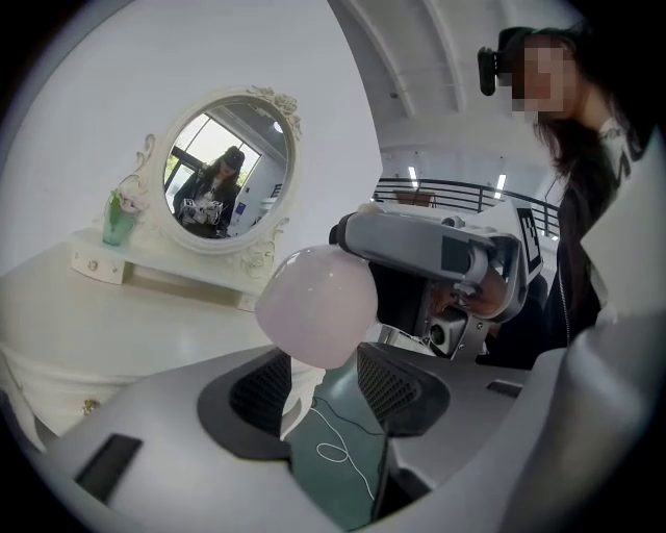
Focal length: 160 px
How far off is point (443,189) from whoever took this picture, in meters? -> Maybe 2.772m.
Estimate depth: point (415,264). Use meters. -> About 0.076m from the camera.
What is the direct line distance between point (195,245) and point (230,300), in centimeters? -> Just about 23.6cm.
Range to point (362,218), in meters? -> Approximately 0.081m.
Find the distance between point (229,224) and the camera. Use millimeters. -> Roughly 533mm.
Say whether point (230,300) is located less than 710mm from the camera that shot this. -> Yes
